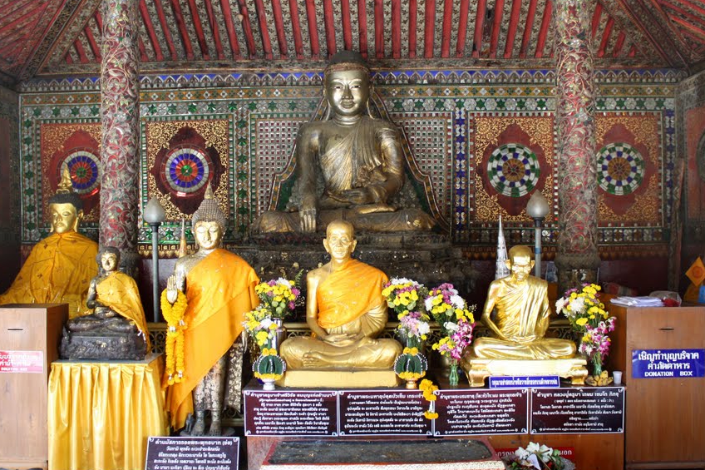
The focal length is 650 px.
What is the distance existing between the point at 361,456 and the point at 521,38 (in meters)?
7.34

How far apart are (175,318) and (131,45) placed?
3.41 m

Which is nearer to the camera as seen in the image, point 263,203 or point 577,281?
point 577,281

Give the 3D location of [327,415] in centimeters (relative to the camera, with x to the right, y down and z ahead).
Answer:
(-19, 140, 502)

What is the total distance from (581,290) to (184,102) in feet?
21.4

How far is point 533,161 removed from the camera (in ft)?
32.2

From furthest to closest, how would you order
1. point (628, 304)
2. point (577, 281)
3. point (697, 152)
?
point (697, 152)
point (577, 281)
point (628, 304)

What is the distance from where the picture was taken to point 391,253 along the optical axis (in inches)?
298

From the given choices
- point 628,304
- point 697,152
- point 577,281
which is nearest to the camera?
point 628,304

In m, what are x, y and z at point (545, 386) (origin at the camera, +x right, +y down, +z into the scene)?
(1.53, 1.20, 5.13)

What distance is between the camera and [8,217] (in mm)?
9521

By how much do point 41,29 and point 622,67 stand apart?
336 inches

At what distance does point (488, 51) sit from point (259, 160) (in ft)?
12.6

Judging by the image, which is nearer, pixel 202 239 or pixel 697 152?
pixel 202 239

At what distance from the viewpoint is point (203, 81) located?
990cm

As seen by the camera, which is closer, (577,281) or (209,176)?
(577,281)

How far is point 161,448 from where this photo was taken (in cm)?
481

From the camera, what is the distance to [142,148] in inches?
391

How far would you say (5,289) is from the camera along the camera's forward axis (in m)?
9.17

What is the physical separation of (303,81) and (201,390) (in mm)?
5799

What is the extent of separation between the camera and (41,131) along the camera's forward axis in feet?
32.6

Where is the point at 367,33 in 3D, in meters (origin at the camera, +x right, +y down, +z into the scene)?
(0.22, -2.99, 9.60)

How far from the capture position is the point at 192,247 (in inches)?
386
